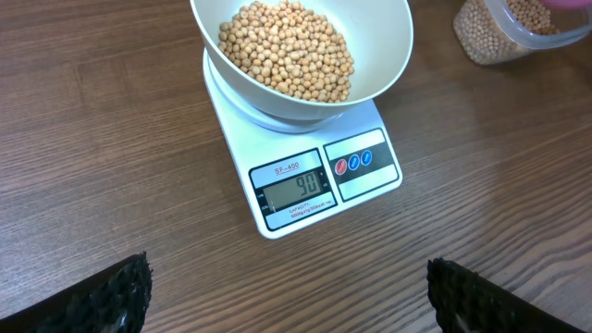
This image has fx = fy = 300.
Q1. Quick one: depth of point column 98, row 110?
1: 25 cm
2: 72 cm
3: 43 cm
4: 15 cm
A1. 1

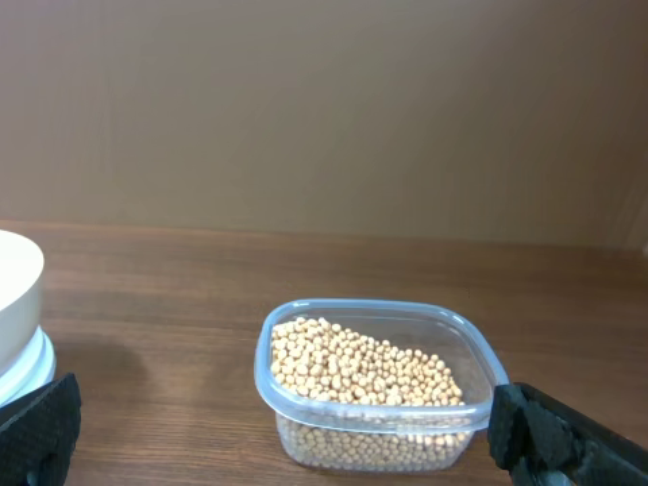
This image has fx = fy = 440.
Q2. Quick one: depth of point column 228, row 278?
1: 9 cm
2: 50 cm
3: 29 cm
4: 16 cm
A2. 2

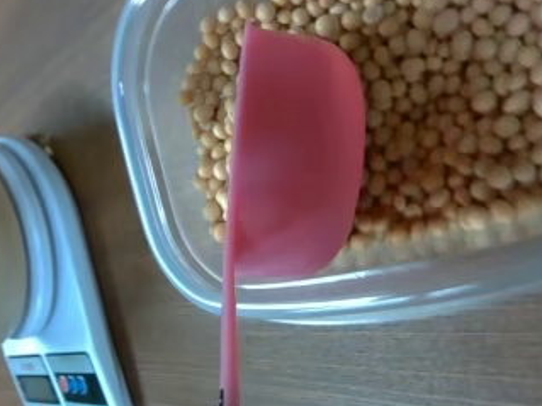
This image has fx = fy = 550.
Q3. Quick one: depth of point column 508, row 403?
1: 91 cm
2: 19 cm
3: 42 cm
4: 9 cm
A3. 2

